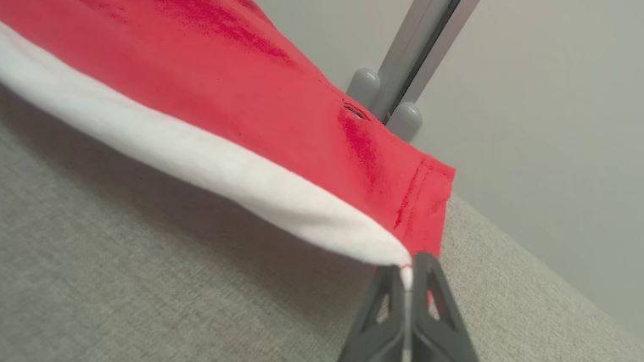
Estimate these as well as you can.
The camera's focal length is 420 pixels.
what depth is point 607,3 at
(in cm) Reply in plain English.
Answer: The camera is 37.4 cm from point 607,3.
Which is the far one, point 317,10 or point 27,140? Reply in plain English.
Answer: Point 317,10 is further away.
Give the depth of point 393,79 relative to the camera. (in cm) Reply in plain English.
Answer: The depth is 54.3 cm.
Let me know the depth of point 157,230. (in cm) Reply in plain English.
Answer: The camera is 14.4 cm from point 157,230.
Give me the range from the camera to point 503,181. (in cm) Reply in plain English.
Answer: Maybe 50.9 cm.
How far would I have to move to get from point 317,10 to point 607,3 in a straight line? (in cm) Reply in plain English.
Answer: Just about 33.6 cm.
If you measured straight from point 393,79 to point 503,181 with a ruler, what would you get? (in cm) Reply in plain English.
Answer: Just about 19.3 cm.
Need depth of point 512,259 from the camera. (in cm) Reply in plain English.
Answer: I'd say 21.6 cm.
